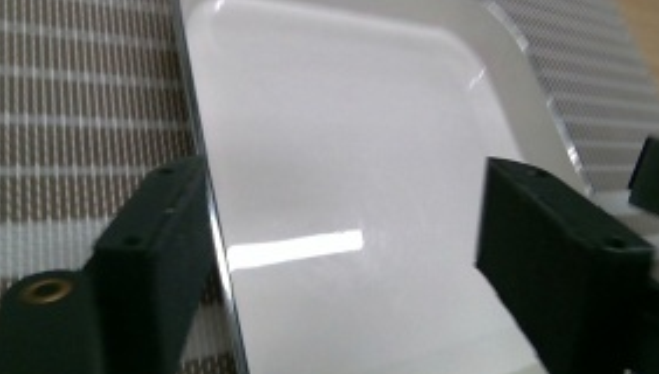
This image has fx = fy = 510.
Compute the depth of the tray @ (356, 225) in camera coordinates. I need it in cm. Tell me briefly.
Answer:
Depth: 15.4 cm.
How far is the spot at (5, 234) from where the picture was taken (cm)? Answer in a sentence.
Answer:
The depth is 10.3 cm.
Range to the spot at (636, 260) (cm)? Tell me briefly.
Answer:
Around 7.1 cm.
